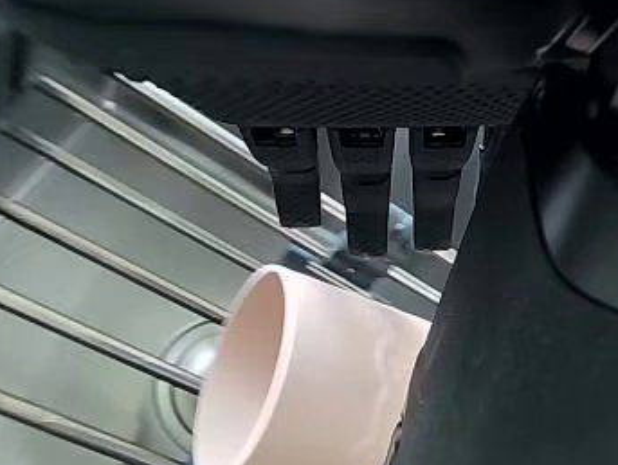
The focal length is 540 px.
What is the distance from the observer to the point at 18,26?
0.07 m

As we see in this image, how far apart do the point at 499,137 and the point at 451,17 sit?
24 millimetres

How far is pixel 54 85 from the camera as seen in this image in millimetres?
284

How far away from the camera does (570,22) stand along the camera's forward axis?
5.8 cm

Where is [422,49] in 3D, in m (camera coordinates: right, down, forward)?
(0.014, -0.022, 0.064)

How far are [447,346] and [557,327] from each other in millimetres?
22

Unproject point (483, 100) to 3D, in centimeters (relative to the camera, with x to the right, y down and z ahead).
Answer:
(2.4, -1.9, 7.3)

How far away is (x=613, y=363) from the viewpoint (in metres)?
0.07

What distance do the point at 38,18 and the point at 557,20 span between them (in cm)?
5.7

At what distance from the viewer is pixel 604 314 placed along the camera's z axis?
6.6cm

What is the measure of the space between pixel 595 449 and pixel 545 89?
54mm

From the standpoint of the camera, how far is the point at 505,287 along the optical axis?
75mm

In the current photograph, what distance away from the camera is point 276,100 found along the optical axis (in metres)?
0.09

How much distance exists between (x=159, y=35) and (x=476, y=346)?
2.40 inches

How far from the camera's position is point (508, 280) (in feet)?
0.24

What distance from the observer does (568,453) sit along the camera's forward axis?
0.08 meters

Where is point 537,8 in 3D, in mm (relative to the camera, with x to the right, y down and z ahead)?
(25, -25, 57)
